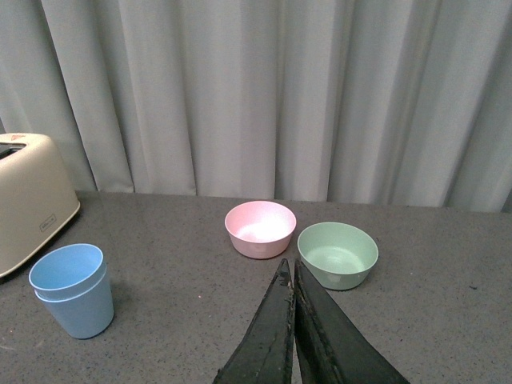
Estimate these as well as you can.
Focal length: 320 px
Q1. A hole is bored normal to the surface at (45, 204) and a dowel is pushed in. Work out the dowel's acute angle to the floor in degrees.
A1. 3 degrees

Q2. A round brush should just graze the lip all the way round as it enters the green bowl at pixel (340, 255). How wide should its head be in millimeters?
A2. 114 mm

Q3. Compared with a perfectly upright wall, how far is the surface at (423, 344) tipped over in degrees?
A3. 90 degrees

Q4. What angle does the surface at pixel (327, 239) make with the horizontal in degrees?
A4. 74 degrees

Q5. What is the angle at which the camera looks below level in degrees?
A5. 30 degrees

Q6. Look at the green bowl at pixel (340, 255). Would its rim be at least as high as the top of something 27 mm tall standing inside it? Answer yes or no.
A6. yes

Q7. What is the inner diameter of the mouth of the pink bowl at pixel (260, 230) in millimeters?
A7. 114 mm

